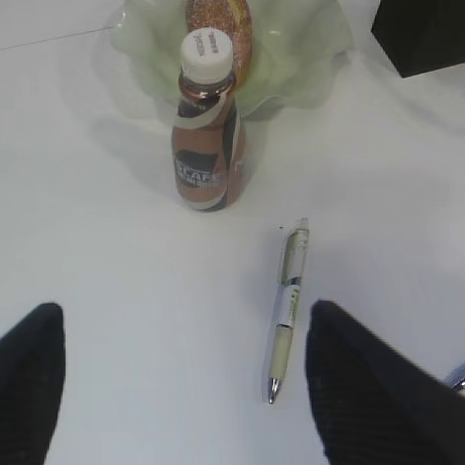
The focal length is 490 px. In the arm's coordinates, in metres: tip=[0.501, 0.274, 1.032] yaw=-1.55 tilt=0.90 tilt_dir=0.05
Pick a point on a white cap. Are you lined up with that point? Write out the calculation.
White cap: at (206, 50)
Spot straight below the gripper: (192, 441)
Error right in the image ≈ 0.010 m
Error up in the image ≈ 0.196 m
Image right, in the arm's axes = (cos(yaw), sin(yaw)) = (cos(-1.55), sin(-1.55)) = (0.021, -1.000)
Image up, in the arm's axes = (-sin(yaw), cos(yaw)) = (1.000, 0.021)
Move = error right * image right + error up * image up = 0.010 * (0.021, -1.000) + 0.196 * (1.000, 0.021) = (0.196, -0.006) m
Target = tip + move = (0.501, 0.274) + (0.196, -0.006) = (0.697, 0.268) m
Length of the move = sqrt(0.196^2 + (-0.006)^2) = 0.196 m
Lined up (within 0.02 m)? 0.196 >= 0.02, so no
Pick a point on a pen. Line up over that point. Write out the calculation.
Pen: at (293, 257)
Spot straight below the gripper: (192, 441)
Error right in the image ≈ 0.080 m
Error up in the image ≈ 0.130 m
Image right, in the arm's axes = (cos(yaw), sin(yaw)) = (cos(-1.55), sin(-1.55)) = (0.021, -1.000)
Image up, in the arm's axes = (-sin(yaw), cos(yaw)) = (1.000, 0.021)
Move = error right * image right + error up * image up = 0.080 * (0.021, -1.000) + 0.130 * (1.000, 0.021) = (0.132, -0.077) m
Target = tip + move = (0.501, 0.274) + (0.132, -0.077) = (0.633, 0.197) m
Length of the move = sqrt(0.132^2 + (-0.077)^2) = 0.153 m
Already lined up (within 0.02 m)? 0.153 >= 0.02, so no
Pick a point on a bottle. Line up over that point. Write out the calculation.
Bottle: at (208, 137)
Spot straight below the gripper: (192, 441)
Error right in the image ≈ 0.013 m
Error up in the image ≈ 0.180 m
Image right, in the arm's axes = (cos(yaw), sin(yaw)) = (cos(-1.55), sin(-1.55)) = (0.021, -1.000)
Image up, in the arm's axes = (-sin(yaw), cos(yaw)) = (1.000, 0.021)
Move = error right * image right + error up * image up = 0.013 * (0.021, -1.000) + 0.180 * (1.000, 0.021) = (0.180, -0.009) m
Target = tip + move = (0.501, 0.274) + (0.180, -0.009) = (0.681, 0.265) m
Length of the move = sqrt(0.180^2 + (-0.009)^2) = 0.180 m
Already lined up (within 0.02 m)? 0.180 >= 0.02, so no
